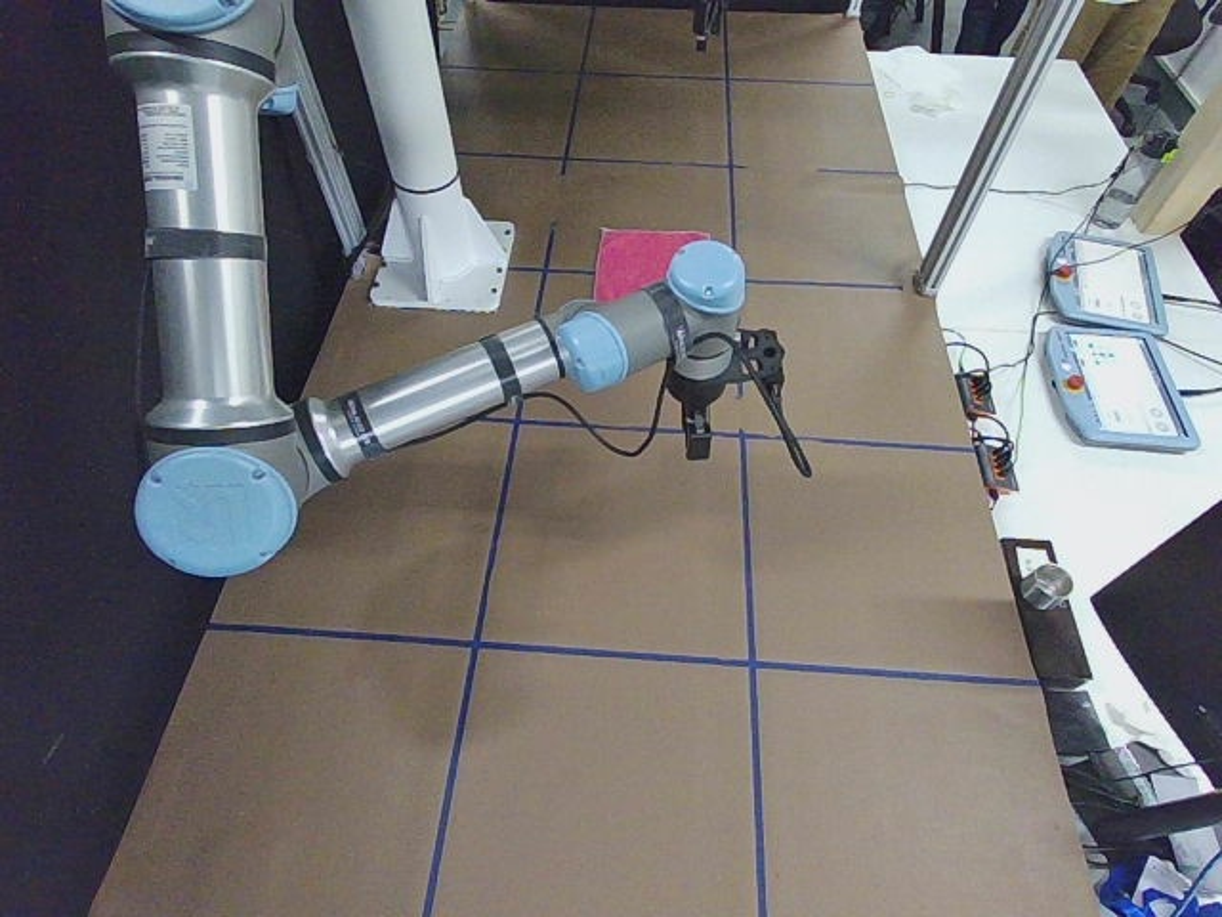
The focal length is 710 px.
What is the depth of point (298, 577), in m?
1.077
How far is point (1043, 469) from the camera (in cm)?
132.0
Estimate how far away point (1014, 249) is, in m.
1.681
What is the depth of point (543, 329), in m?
0.793
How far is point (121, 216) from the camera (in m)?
0.897
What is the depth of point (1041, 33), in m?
1.027
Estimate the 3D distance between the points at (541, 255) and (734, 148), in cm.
60.6
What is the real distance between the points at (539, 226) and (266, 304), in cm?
103.3
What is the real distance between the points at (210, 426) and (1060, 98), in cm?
243.3
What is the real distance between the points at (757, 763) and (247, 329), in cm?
79.4
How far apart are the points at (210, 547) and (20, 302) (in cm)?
41.5
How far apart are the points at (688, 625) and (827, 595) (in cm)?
21.8
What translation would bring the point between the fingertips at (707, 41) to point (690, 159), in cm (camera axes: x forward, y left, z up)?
13.1, 2.3, -21.1
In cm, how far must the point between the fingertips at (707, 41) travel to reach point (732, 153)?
25.3
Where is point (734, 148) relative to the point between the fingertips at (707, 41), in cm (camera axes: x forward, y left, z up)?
16.6, -8.9, -16.9
